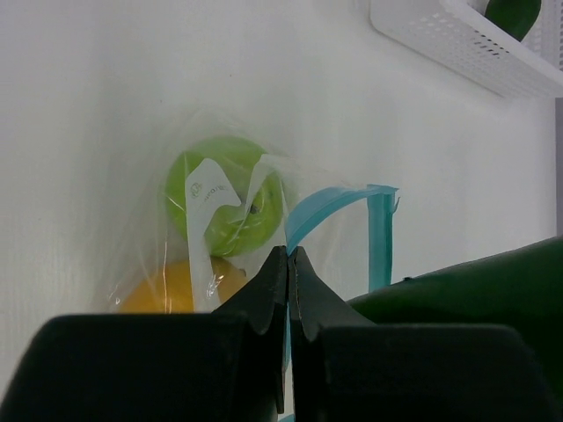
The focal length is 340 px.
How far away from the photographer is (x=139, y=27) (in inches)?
9.74

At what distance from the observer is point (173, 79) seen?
0.26 meters

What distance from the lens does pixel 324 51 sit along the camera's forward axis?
33.0 centimetres

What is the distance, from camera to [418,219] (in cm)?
38.9

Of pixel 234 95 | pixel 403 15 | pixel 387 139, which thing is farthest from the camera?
pixel 387 139

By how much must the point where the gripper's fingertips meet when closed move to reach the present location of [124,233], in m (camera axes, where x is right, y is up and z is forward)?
(-0.114, 0.004, 0.090)

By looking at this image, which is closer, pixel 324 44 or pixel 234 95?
pixel 234 95

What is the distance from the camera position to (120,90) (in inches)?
9.45

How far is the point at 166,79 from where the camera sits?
256mm

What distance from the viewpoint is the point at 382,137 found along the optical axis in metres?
0.36

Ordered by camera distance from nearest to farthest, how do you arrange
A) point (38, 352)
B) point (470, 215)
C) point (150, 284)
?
1. point (38, 352)
2. point (150, 284)
3. point (470, 215)

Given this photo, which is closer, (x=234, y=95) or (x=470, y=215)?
(x=234, y=95)

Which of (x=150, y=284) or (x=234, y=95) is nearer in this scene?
(x=150, y=284)

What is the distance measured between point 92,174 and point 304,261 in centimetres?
17.9

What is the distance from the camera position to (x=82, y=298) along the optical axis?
225 mm

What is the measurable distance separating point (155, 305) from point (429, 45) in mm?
368

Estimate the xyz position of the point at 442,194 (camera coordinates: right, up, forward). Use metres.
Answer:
(0.187, 0.020, 0.411)

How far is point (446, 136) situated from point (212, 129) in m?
0.29

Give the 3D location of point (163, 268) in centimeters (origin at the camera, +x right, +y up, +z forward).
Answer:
(-9.0, -4.2, 25.1)

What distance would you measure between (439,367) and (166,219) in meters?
0.24

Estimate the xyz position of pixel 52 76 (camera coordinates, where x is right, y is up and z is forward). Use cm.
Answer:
(-15.2, 8.7, 22.0)

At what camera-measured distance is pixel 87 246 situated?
228 mm

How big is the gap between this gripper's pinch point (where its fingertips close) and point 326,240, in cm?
18.0

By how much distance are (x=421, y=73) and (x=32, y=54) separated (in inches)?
14.71

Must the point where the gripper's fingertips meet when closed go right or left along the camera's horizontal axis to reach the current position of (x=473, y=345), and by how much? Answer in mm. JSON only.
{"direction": "right", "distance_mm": 17}

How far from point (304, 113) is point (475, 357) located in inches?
11.95

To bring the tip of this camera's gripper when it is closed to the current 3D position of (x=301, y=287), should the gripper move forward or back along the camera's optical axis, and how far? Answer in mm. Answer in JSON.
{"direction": "back", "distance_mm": 52}
